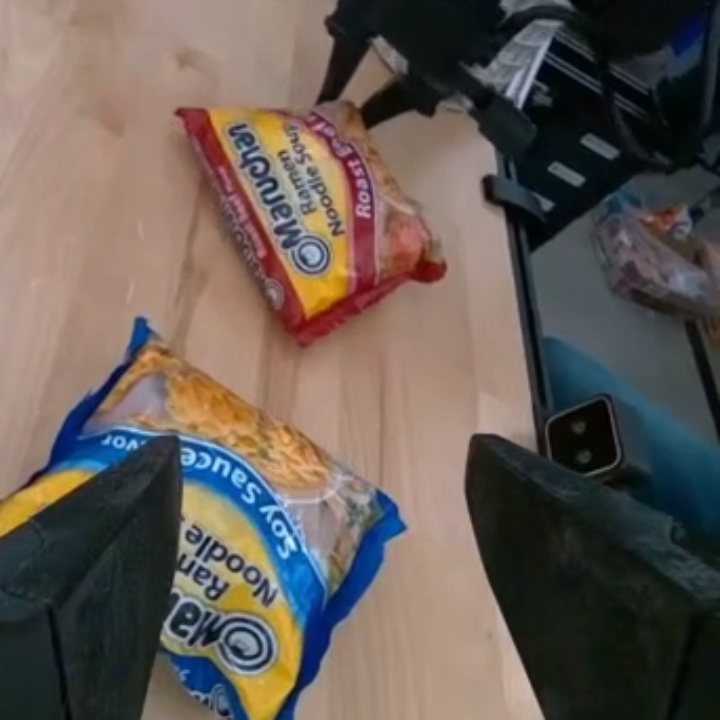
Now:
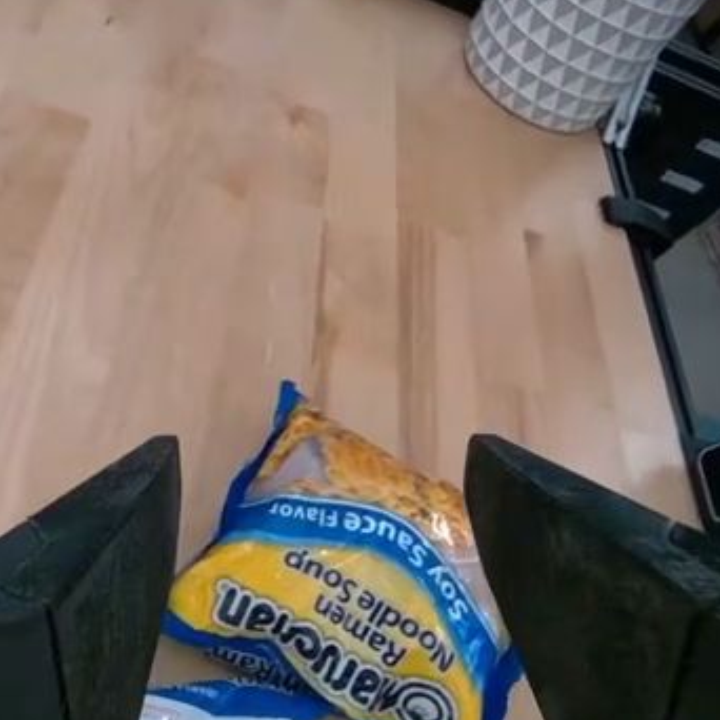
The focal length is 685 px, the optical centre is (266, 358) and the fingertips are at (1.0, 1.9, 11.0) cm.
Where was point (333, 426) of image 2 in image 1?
[180, 363]
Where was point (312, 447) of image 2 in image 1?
[155, 382]
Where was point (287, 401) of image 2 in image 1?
[139, 337]
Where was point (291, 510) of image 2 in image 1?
[124, 442]
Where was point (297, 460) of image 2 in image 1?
[139, 394]
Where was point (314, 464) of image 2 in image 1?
[155, 398]
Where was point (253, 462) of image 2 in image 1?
[94, 394]
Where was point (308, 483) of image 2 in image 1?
[146, 417]
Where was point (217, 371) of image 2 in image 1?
[73, 303]
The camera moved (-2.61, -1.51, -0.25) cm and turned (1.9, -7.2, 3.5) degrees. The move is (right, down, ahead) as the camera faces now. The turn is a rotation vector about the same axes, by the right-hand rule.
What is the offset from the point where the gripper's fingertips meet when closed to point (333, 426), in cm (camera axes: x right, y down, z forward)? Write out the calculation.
Same point in image 1: (180, 363)
Lens distortion: small
Corrected for the turn = (180, 363) rotated by (-1.9, 7.2, -3.5) degrees = (268, 388)
Disparity in x = 268 - 333 = -65 px
Pixels from centre = 268 - 266 = 2 px
Depth = (focal length * move right - pixels from centre * move ahead) / disparity = (685 * (-2.61) - 2 * (-0.25)) / (-65) = (-1787.85 - (-0.5)) / (-65) = -1787.35 / (-65) = 27.5 cm
Right of the camera = (x - centre x) * depth / focal length = (333 - 266) * 27.5 / 685 = 2.7 cm
Down from the camera = (y - centre y) * depth / focal length = (426 - 358) * 27.5 / 685 = 2.7 cm
From the fingertips = (right, down, depth) - fingertips = (2.7, 2.7, 27.5) - (1.0, 1.9, 11.0) = (1.7, 0.8, 16.5) cm
Is that point where the fingertips would close? no
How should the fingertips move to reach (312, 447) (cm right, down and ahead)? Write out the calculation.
Same point in image 1: (155, 382)
Lens distortion: small
Corrected for the turn = (155, 382) rotated by (-1.9, 7.2, -3.5) degrees = (244, 408)
Disparity in x = 244 - 312 = -68 px
Pixels from centre = 244 - 266 = -22 px
Depth = (focal length * move right - pixels from centre * move ahead) / disparity = (685 * (-2.61) - (-22) * (-0.25)) / (-68) = (-1787.85 - 5.5) / (-68) = -1793.35 / (-68) = 26.4 cm
Right of the camera = (x - centre x) * depth / focal length = (312 - 266) * 26.4 / 685 = 1.8 cm
Down from the camera = (y - centre y) * depth / focal length = (447 - 358) * 26.4 / 685 = 3.4 cm
From the fingertips = (right, down, depth) - fingertips = (1.8, 3.4, 26.4) - (1.0, 1.9, 11.0) = (0.8, 1.5, 15.4) cm
Is that point where the fingertips would close? no
